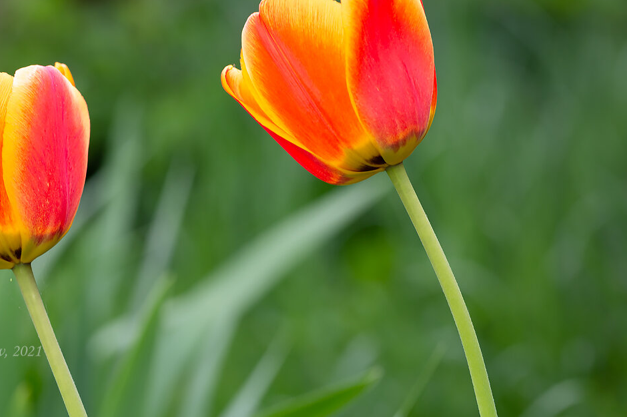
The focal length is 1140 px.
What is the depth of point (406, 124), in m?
0.332
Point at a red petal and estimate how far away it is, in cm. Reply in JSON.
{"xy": [389, 60], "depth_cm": 33.1}
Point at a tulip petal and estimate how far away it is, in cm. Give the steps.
Pixel: (44, 153)
Edge pixels: (39, 254), (46, 67)
Span in the image = √((46 - 39)² + (254 - 67)²) = 187 px
True span ≈ 5.3 cm
Distance from the camera = focal length × true span / span in the image = 1140 × 5.3 / 187 = 32.3 cm
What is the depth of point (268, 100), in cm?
33.5
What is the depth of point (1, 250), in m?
0.317
